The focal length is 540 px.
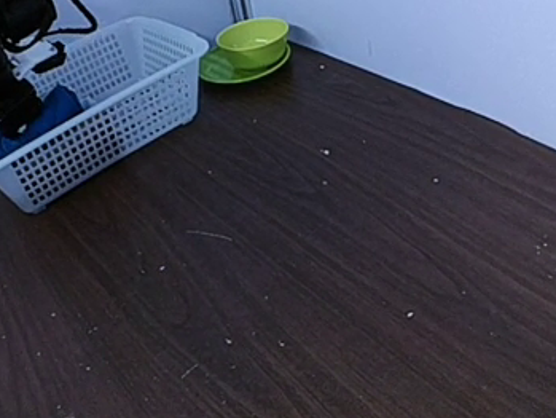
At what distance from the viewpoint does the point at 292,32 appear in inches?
34.24

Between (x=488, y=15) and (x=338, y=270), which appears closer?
(x=338, y=270)

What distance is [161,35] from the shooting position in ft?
2.54

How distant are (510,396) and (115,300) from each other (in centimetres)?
37.6

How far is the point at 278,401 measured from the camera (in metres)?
0.42

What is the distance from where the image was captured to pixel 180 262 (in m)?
0.55

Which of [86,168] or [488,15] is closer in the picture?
[488,15]

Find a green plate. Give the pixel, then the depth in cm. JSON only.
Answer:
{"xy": [217, 72], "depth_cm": 80.3}

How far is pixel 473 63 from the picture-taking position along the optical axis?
0.61 m

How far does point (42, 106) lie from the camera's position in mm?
619

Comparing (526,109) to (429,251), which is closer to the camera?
(429,251)

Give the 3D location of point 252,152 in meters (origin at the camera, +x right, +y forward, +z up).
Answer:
(-0.032, 0.667, 0.070)

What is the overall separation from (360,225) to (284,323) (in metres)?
0.13

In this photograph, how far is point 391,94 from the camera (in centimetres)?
70.9

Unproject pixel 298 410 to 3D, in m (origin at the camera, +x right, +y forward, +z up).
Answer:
(0.015, 0.407, -0.159)

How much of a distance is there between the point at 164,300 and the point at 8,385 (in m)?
0.18

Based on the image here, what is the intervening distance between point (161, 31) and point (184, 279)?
420mm

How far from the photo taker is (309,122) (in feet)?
2.28
